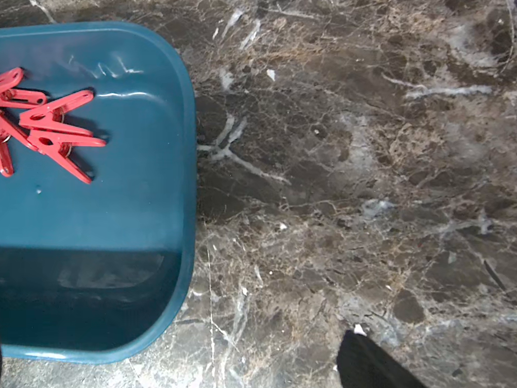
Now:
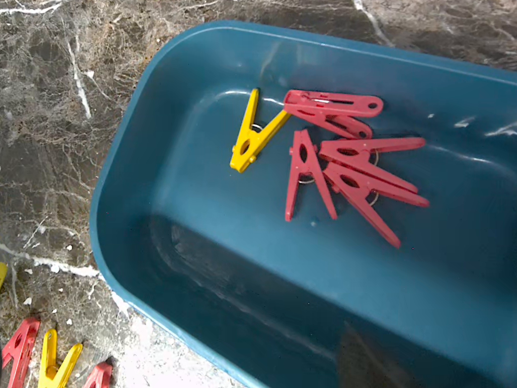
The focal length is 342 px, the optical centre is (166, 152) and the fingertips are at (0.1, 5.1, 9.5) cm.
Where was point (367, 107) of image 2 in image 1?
[13, 77]
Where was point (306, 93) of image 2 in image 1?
out of view
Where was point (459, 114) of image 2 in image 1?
[92, 63]
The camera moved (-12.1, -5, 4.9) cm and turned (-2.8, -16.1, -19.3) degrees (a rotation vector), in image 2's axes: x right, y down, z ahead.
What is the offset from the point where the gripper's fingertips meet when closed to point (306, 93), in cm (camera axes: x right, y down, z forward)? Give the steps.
Match in image 1: out of view, so can't triangulate
Depth by eye ≈ 22.3 cm
Right of the camera ≈ 9.1 cm
Down from the camera ≈ -3.5 cm
Offset = (right, down, depth) − fingertips = (9.1, -3.5, 22.3) − (0.1, 5.1, 9.5) = (9.0, -8.6, 12.8) cm
If I closed now, would that point be between the fingertips? no
